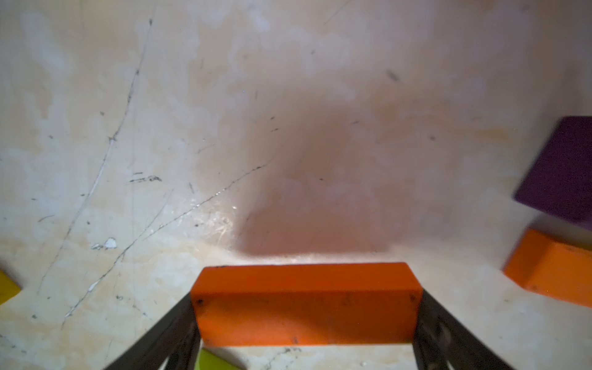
**How far is the orange bar at 306,304 from the end effector fingertips (inches)? Tell me briefly.**
approx 0.5 inches

